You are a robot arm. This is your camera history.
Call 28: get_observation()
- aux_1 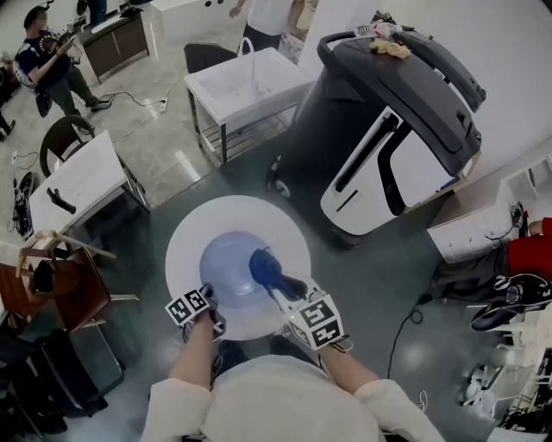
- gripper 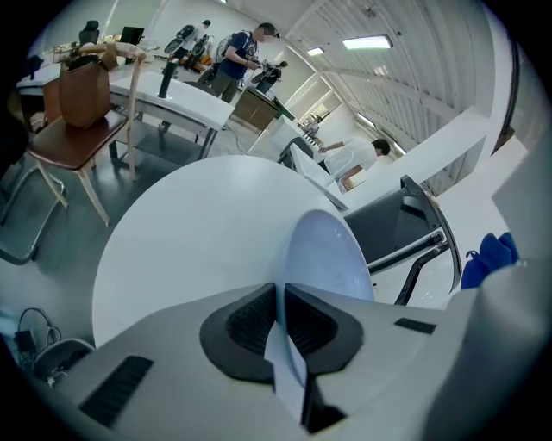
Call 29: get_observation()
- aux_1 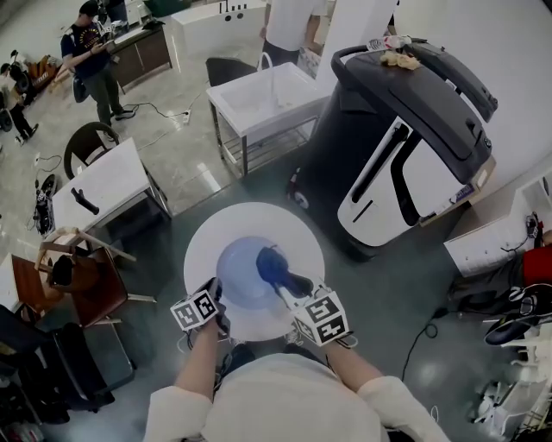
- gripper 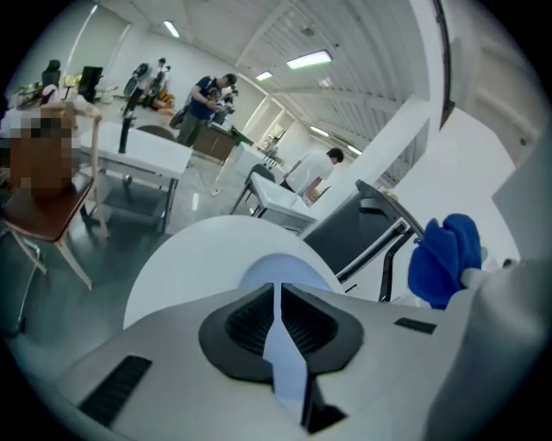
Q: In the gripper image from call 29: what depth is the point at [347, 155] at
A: 4.099 m
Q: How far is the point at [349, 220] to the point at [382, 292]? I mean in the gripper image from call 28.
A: 0.467 m
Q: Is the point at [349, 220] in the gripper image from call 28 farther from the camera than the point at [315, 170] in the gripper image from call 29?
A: no
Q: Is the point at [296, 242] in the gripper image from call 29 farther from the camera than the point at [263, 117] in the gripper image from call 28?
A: no
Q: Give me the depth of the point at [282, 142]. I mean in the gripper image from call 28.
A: 2.838 m
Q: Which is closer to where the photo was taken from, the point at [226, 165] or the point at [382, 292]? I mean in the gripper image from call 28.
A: the point at [226, 165]
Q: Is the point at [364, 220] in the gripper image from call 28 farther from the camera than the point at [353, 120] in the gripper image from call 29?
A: no
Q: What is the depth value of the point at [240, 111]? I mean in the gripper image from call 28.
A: 2.031 m
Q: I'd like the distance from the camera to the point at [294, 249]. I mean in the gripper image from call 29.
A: 0.374 m
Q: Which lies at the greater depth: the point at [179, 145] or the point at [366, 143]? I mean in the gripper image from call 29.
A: the point at [366, 143]
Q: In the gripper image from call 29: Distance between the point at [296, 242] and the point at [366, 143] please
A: 4.241 m
